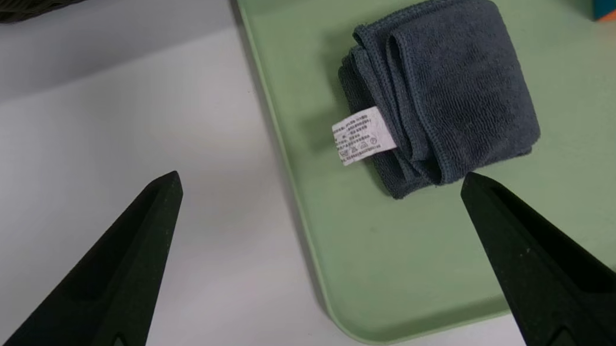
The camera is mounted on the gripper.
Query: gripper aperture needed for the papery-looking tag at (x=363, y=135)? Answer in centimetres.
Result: 3.0 cm
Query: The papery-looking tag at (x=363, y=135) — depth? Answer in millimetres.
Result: 213 mm
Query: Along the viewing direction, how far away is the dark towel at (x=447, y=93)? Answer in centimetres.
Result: 20.4 cm
